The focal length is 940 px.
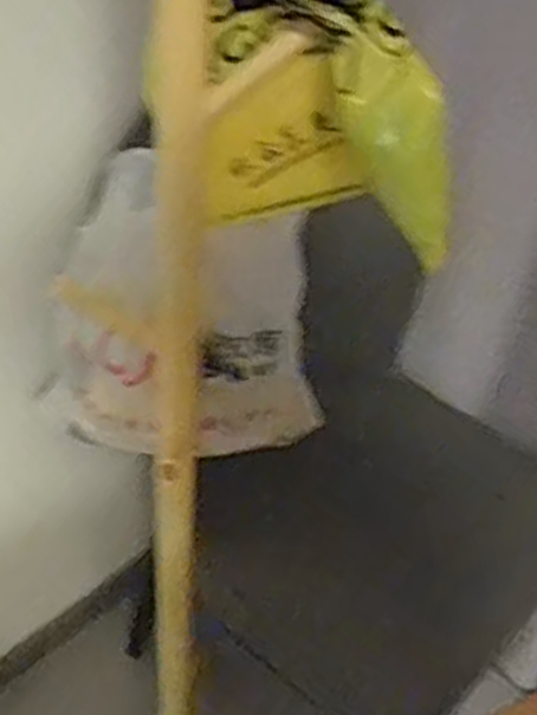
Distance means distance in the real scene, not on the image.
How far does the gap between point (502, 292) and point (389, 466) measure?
0.276m

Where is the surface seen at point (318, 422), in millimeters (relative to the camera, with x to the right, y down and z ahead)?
(44, 58, 866)

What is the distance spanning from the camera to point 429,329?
51.83 inches

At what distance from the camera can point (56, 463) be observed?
4.627 feet

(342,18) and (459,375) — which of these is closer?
(342,18)

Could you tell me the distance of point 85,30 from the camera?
3.225 ft

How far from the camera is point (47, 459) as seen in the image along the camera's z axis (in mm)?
1407

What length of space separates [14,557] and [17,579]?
0.041 meters

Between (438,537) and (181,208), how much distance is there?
846 millimetres

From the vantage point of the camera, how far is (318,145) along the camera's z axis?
1.986 feet

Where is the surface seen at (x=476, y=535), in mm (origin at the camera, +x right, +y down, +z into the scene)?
(276, 237, 1320)

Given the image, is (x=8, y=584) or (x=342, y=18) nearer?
(x=342, y=18)

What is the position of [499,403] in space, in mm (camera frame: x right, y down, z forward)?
(334, 65, 1420)

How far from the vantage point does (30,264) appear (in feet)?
4.067

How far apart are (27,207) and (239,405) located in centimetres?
53.2

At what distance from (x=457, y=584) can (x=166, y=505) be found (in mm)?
630

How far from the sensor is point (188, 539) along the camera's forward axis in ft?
2.921

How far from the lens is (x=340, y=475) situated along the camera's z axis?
1336 mm

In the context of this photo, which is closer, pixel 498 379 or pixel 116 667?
pixel 498 379

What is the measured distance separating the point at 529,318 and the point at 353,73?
829 millimetres

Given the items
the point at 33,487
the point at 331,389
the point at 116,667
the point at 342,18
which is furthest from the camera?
the point at 116,667

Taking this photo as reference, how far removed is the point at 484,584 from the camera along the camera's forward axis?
4.416ft

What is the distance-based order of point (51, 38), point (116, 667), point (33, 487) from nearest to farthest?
point (51, 38), point (33, 487), point (116, 667)
